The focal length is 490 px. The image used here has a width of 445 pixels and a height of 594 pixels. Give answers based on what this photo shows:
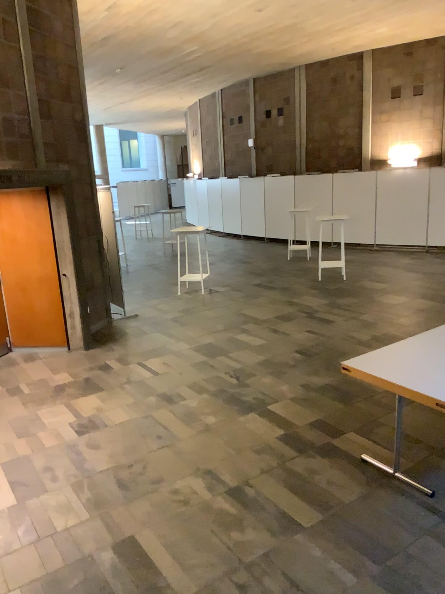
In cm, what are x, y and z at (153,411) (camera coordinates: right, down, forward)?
(-63, 110, 451)

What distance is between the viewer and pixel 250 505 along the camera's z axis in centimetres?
316

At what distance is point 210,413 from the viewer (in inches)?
173

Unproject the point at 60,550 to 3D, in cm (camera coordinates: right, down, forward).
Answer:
(-94, 152, 287)

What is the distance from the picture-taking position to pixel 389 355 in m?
3.60

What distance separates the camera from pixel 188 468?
3584 mm

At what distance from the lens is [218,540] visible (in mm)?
2889

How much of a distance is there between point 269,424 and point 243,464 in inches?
23.7

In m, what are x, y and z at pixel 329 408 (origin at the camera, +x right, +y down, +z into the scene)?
(0.95, 1.04, 4.34)

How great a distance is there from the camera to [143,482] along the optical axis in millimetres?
3449

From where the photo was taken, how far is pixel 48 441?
4059 millimetres

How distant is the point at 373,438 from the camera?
3.83 metres

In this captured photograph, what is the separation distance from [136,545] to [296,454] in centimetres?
136

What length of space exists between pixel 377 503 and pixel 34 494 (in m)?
2.29

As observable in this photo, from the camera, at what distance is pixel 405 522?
2943 millimetres
